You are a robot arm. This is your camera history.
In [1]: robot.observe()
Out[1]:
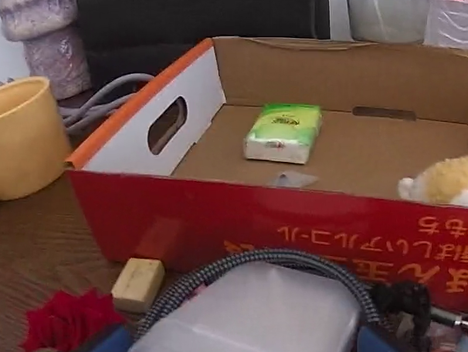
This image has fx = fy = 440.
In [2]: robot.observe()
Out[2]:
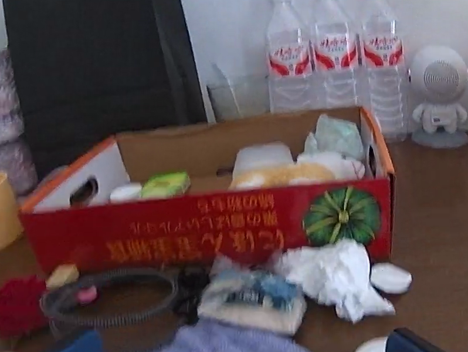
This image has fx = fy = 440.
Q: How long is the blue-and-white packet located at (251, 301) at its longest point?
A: approximately 0.068 meters
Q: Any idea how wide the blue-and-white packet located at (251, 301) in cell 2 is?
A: approximately 0.040 meters
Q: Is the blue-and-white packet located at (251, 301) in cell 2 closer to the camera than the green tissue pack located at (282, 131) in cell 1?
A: yes
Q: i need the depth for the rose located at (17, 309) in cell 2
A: approximately 0.311 meters
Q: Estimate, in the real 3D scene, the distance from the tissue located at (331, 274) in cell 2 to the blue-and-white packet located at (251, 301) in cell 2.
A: approximately 0.055 meters
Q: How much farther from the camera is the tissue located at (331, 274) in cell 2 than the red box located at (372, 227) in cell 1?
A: 0.092 meters
